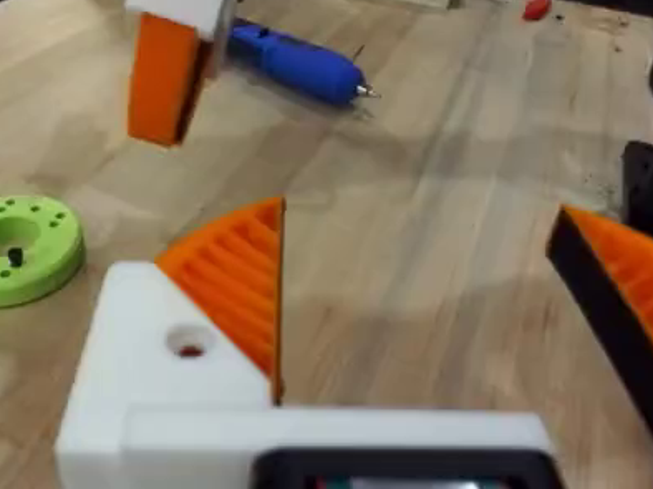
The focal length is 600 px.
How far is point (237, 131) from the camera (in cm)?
53.7
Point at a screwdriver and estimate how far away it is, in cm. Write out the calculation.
Location: (315, 72)
Endpoints: (293, 90), (311, 44)
Apparent size = sqrt((311 - 293)^2 + (90 - 44)^2) = 49 px
Physical size: about 4.7 cm
Distance = focal length * physical size / apparent size = 600 * 4.7 / 49 = 57.6 cm
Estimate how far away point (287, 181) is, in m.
0.483
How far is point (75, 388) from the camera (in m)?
0.122
